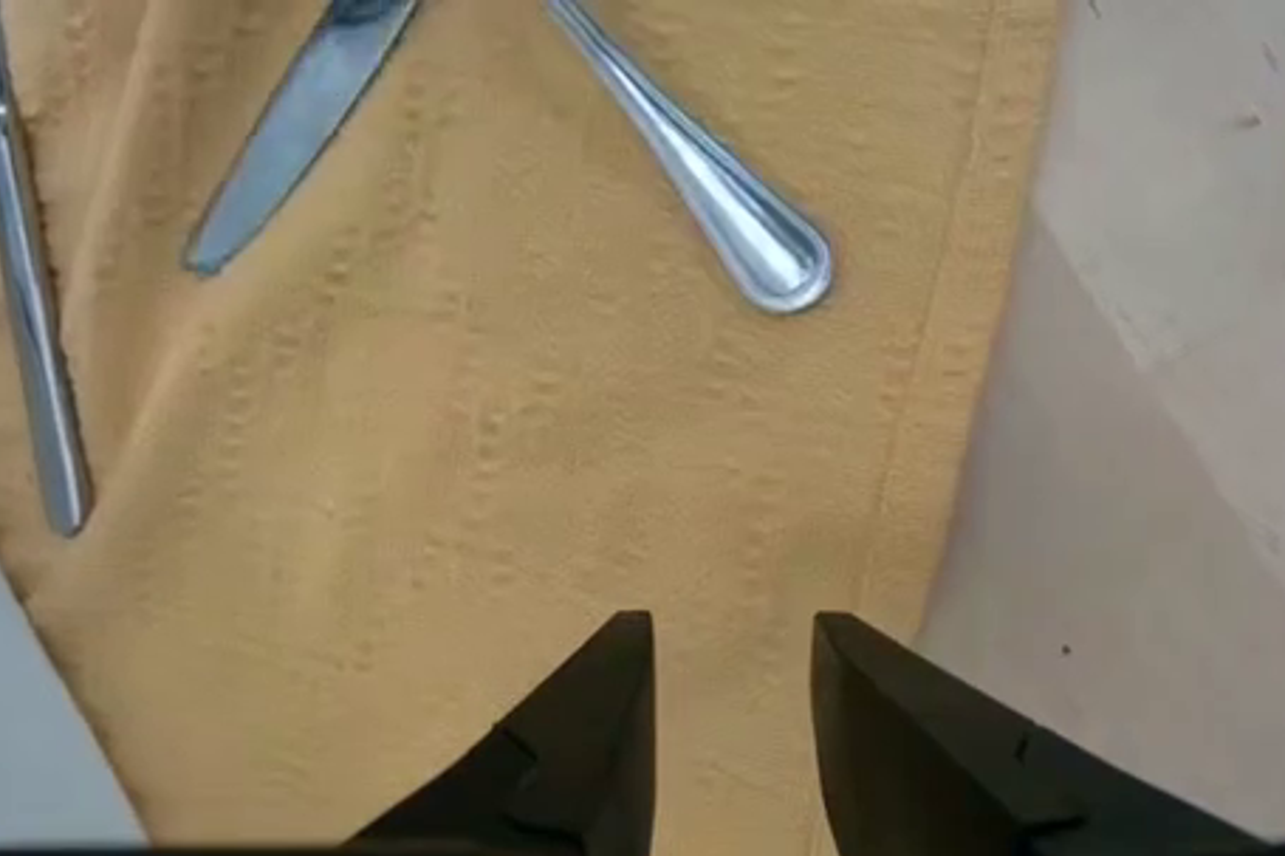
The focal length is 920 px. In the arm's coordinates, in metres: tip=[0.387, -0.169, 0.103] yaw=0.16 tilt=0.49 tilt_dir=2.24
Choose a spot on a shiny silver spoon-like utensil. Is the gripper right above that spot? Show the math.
Shiny silver spoon-like utensil: at (772, 250)
Going straight down, the gripper lands at: (806, 616)
Gap right in the picture: about -0.007 m
Gap up in the picture: about 0.081 m
Picture right, in the arm's axes = (cos(yaw), sin(yaw)) = (cos(0.16), sin(0.16)) = (0.987, 0.159)
Picture up, in the arm's axes = (-sin(yaw), cos(yaw)) = (-0.159, 0.987)
Move = gap right * picture right + gap up * picture up = -0.007 * (0.987, 0.159) + 0.081 * (-0.159, 0.987) = (-0.020, 0.079) m
New position = tip + move = (0.387, -0.169) + (-0.020, 0.079) = (0.367, -0.090) m
Length of the move = sqrt((-0.020)^2 + 0.079^2) = 0.081 m
Lined up (within 0.02 m)? 0.081 >= 0.02, so no
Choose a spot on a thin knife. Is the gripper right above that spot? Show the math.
Thin knife: at (269, 168)
Going straight down, the gripper lands at: (806, 616)
Gap right in the picture: about -0.132 m
Gap up in the picture: about 0.110 m
Picture right, in the arm's axes = (cos(yaw), sin(yaw)) = (cos(0.16), sin(0.16)) = (0.987, 0.159)
Picture up, in the arm's axes = (-sin(yaw), cos(yaw)) = (-0.159, 0.987)
Move = gap right * picture right + gap up * picture up = -0.132 * (0.987, 0.159) + 0.110 * (-0.159, 0.987) = (-0.148, 0.088) m
New position = tip + move = (0.387, -0.169) + (-0.148, 0.088) = (0.239, -0.081) m
Length of the move = sqrt((-0.148)^2 + 0.088^2) = 0.172 m
Lined up (within 0.02 m)? 0.172 >= 0.02, so no
